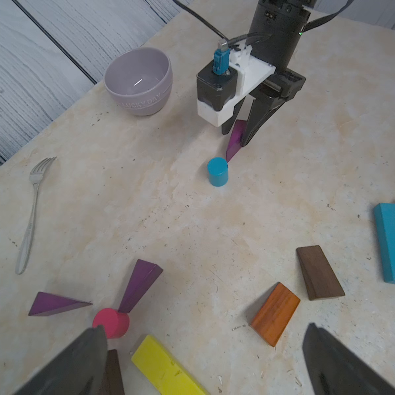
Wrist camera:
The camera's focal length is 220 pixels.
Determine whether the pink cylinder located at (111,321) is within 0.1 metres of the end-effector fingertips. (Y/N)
N
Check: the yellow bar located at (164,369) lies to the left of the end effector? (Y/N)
Y
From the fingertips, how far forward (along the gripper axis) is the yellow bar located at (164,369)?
7.1 centimetres
